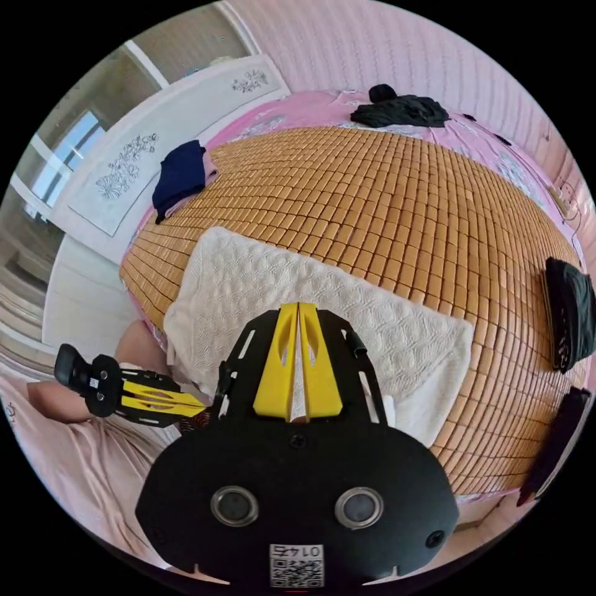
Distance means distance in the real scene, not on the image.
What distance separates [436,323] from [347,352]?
11.9 cm

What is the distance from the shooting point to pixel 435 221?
0.20m

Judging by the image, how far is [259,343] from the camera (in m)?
0.08

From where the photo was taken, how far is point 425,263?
193 mm

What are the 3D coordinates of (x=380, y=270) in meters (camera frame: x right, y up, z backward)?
(0.105, 0.042, -0.207)

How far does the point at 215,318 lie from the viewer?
0.24 metres

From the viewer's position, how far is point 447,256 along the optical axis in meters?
0.19

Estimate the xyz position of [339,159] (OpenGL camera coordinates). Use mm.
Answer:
(89, 311, -294)

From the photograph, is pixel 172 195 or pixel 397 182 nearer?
pixel 397 182

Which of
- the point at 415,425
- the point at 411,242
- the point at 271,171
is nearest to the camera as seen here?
the point at 415,425

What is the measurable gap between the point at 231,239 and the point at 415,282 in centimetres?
25.5

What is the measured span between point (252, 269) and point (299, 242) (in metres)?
0.08

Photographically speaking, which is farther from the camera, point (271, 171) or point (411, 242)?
point (271, 171)

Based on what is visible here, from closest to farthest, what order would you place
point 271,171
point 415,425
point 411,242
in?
point 415,425
point 411,242
point 271,171

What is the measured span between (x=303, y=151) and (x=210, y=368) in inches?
19.64

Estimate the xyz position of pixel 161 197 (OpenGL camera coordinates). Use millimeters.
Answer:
(-410, 319, -369)

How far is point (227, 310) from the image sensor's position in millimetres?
236

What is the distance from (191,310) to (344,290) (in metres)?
0.24

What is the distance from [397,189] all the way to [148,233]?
0.75 metres

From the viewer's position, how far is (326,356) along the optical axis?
0.255 feet

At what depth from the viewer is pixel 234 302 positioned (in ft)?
0.76

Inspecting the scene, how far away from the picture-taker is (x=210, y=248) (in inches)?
9.33

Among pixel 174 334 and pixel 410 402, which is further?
pixel 174 334
